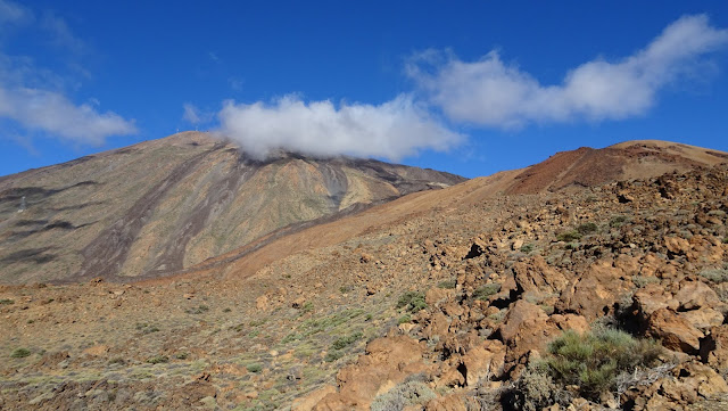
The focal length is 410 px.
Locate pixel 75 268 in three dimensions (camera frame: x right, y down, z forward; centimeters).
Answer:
(-4205, 912, 6012)

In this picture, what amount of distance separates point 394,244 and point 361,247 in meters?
4.33

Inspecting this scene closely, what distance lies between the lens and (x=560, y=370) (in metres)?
4.85

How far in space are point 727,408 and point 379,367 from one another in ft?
17.1

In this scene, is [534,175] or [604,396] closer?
[604,396]

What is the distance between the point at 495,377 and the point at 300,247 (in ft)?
111

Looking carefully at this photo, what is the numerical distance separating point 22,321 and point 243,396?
549 inches

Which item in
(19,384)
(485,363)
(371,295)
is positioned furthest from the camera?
(371,295)

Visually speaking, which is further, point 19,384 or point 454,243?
point 454,243

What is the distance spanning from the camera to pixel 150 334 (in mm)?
16828

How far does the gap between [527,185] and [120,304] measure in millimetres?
29424

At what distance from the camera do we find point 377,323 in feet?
39.4

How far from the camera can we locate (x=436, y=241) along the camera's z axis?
20.0m

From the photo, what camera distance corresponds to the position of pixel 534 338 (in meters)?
6.09

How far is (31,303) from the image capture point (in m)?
19.3

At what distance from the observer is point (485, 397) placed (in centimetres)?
551

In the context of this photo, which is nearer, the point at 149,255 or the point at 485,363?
the point at 485,363

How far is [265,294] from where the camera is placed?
23625 mm

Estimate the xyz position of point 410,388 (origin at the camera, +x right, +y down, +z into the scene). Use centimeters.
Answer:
(74, 294, 661)

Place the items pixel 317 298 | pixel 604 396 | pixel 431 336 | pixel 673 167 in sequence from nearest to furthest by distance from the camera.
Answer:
pixel 604 396 < pixel 431 336 < pixel 317 298 < pixel 673 167

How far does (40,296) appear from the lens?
2086 centimetres

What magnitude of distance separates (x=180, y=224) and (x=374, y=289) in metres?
64.6

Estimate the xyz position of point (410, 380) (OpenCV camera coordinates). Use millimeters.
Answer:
(801, 3044, 7164)
